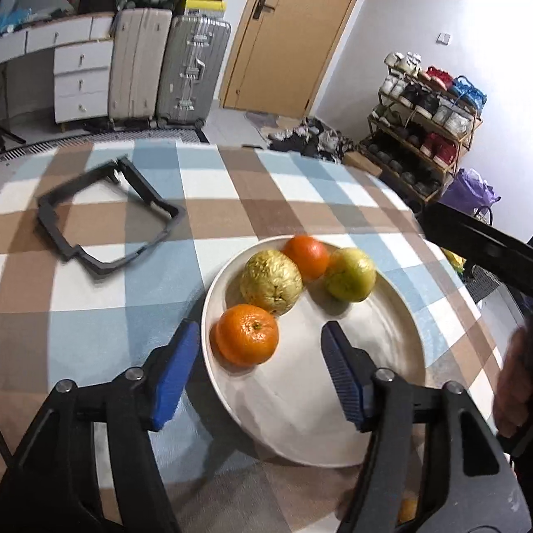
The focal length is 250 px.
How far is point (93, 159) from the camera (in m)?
0.276
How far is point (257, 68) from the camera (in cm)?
172.8
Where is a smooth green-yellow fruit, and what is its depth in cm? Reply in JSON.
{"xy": [349, 277], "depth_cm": 20.5}
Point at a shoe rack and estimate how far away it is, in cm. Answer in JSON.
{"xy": [462, 142], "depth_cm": 99.4}
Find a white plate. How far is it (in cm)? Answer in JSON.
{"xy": [283, 402], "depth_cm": 15.7}
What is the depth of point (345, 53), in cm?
173.3
